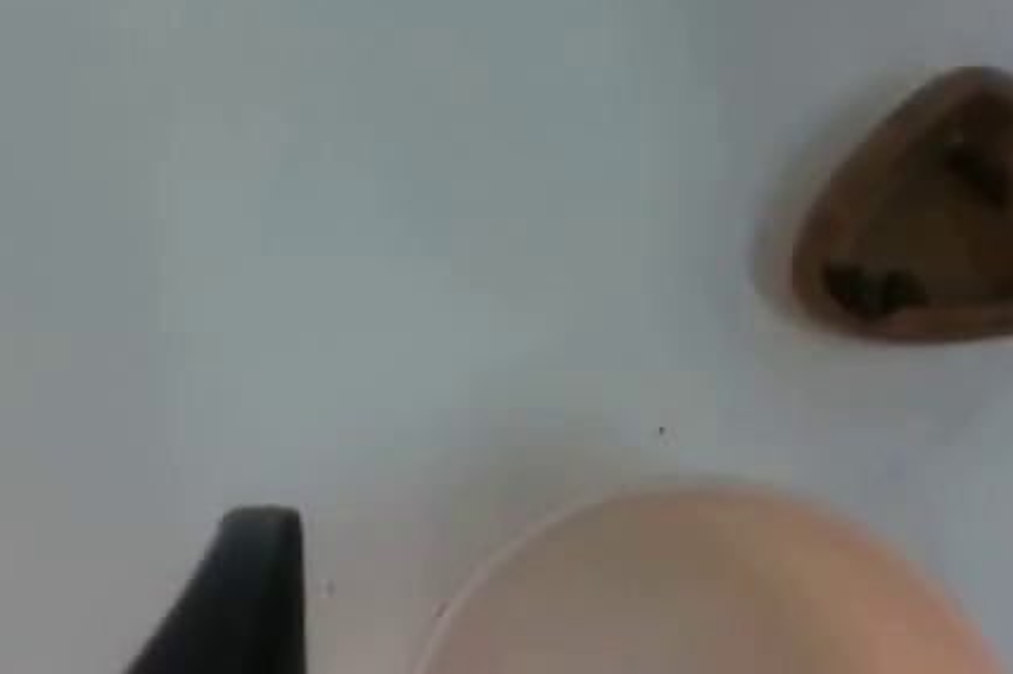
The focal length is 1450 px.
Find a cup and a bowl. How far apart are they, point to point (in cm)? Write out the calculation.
Cup: pixel (952, 210), depth ≈ 40.2 cm
Bowl: pixel (720, 618), depth ≈ 34.0 cm
Difference in the image plane ≈ 12.3 cm
Depth difference = 40.2 - 34.0 = 6.2 cm
Distance = √(difference in the image plane² + depth difference²) = √(12.3² + 6.2²) = 13.8 cm
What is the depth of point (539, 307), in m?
0.387
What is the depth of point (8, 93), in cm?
37.9
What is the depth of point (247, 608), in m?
0.098
